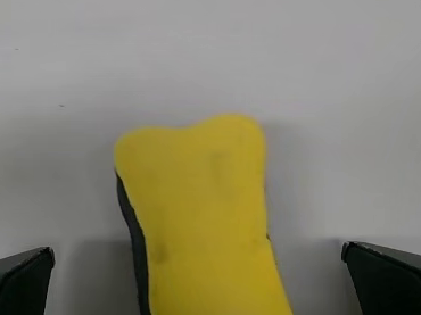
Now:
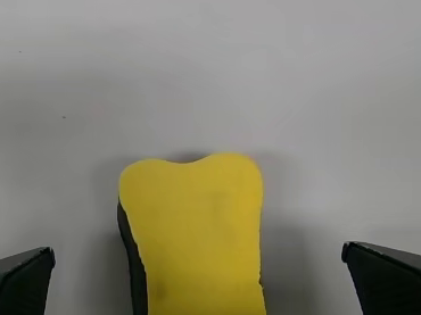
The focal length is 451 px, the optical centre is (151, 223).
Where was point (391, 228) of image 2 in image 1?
[411, 191]
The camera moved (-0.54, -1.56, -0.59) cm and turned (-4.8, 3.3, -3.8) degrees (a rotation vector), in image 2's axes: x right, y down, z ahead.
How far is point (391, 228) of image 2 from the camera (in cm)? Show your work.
Match in image 1: (411, 191)
Lens distortion: small
Corrected for the turn = (411, 191) rotated by (4.8, -3.3, 3.8) degrees = (382, 170)
Parallax in y = 170 - 228 = -58 px
Pixels from centre = 170 - 223 = -53 px
Depth = (focal length × move down - pixels from centre × move ahead) / parallax = (451 × (-1.56) - (-53) × (-0.59)) / (-58) = (-703.56 - 31.27) / (-58) = -734.83 / (-58) = 12.7 cm
